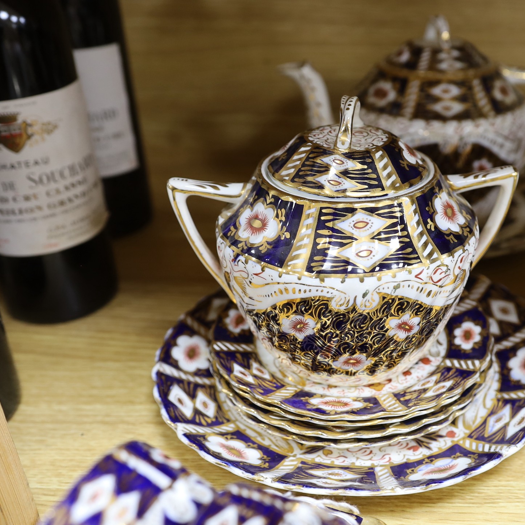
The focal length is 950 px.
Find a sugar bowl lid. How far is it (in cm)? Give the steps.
Position in the image: (346, 160)
Edge pixels: (264, 162), (430, 160)
Size in pixels = √((430 - 264)² + (162 - 160)²) = 166 px
True size ≈ 7.7 cm
Distance = focal length × true size / size in pixels = 950 × 7.7 / 166 = 44.1 cm
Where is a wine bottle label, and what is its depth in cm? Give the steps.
Position in the image: (108, 109)
Edge pixels: (97, 46), (120, 173)
Size in pixels = √((120 - 97)² + (173 - 46)²) = 129 px
True size ≈ 8.5 cm
Distance = focal length × true size / size in pixels = 950 × 8.5 / 129 = 62.6 cm
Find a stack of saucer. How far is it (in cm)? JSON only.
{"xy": [361, 421], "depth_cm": 45.0}
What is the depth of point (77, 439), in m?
0.48
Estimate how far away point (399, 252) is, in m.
0.43
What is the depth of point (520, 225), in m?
0.63
